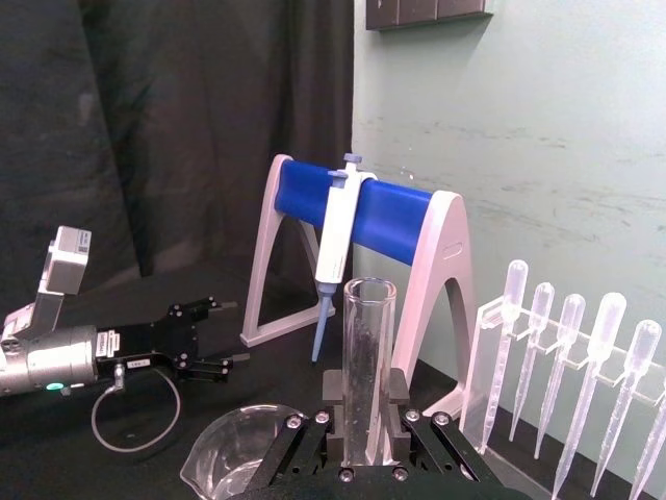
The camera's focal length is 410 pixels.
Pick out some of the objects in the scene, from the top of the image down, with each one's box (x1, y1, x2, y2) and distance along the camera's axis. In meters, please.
1. black curtain: [0, 0, 353, 312]; 0.758 m
2. white pipette: [311, 153, 377, 364]; 0.418 m
3. blue and white stand: [240, 155, 476, 416]; 0.358 m
4. white pipette: [479, 260, 529, 454]; 0.328 m
5. clear glass beaker: [342, 278, 395, 466]; 0.109 m
6. white pipette: [509, 282, 555, 442]; 0.311 m
7. white pipette: [552, 293, 626, 500]; 0.271 m
8. white pipette: [534, 294, 586, 459]; 0.296 m
9. clear acrylic rack: [460, 297, 666, 500]; 0.263 m
10. white pipette: [591, 320, 662, 497]; 0.259 m
11. clear glass beaker: [180, 404, 305, 500]; 0.321 m

